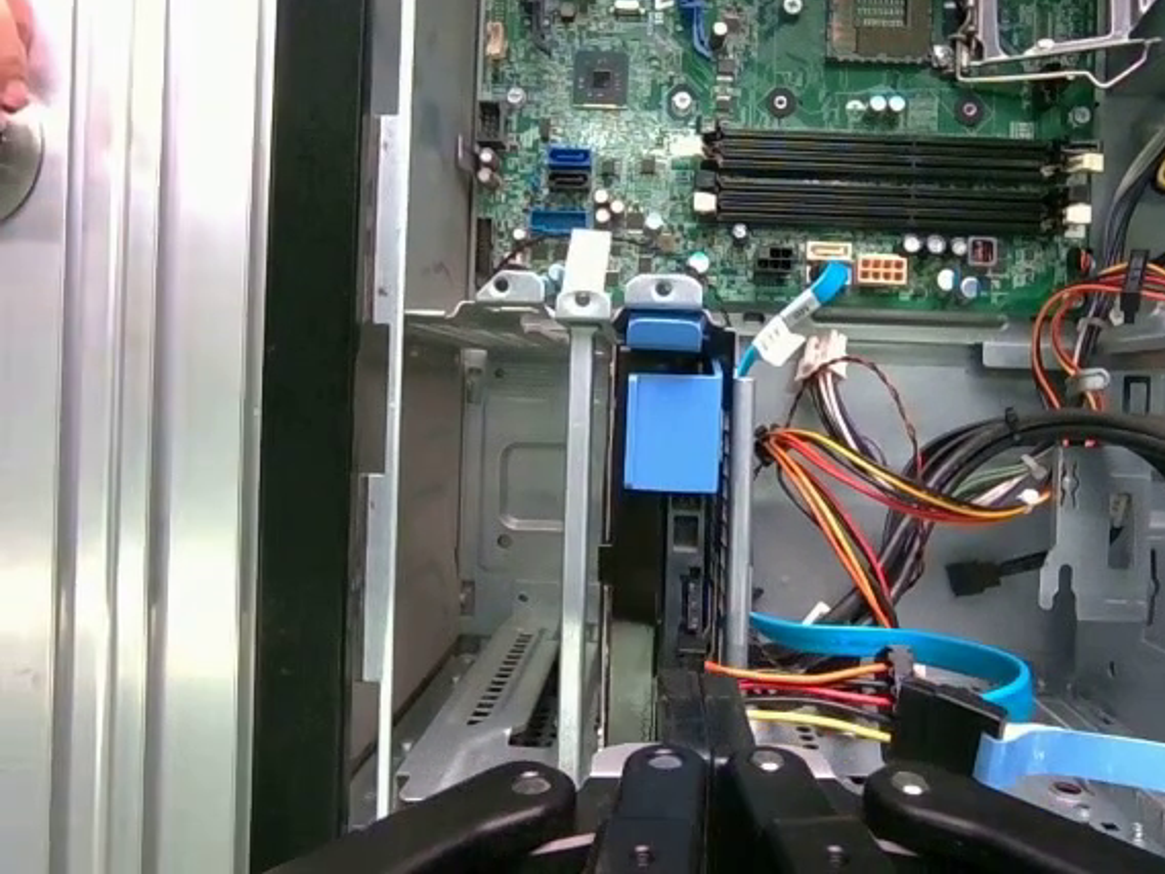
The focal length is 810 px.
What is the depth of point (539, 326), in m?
0.22
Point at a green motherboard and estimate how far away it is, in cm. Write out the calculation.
Position in the image: (789, 54)
Opposite edges: (479, 94), (1094, 104)
Size in pixels = √((1094 - 479)² + (104 - 94)²) = 615 px
True size ≈ 24.4 cm
Depth = focal length · true size / size in pixels = 810 · 24.4 / 615 = 32.1 cm
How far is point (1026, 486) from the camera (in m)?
0.28
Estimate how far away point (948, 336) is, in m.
0.33
